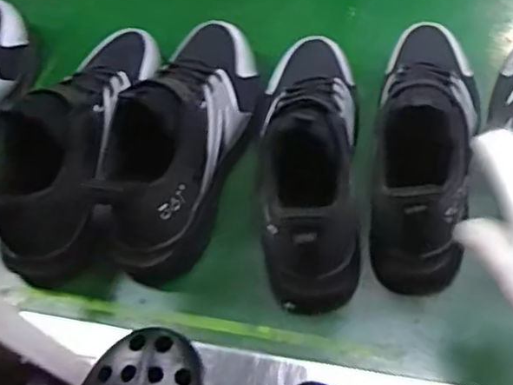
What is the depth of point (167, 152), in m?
0.546
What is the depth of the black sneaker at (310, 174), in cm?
56.8
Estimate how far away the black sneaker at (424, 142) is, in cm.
55.8
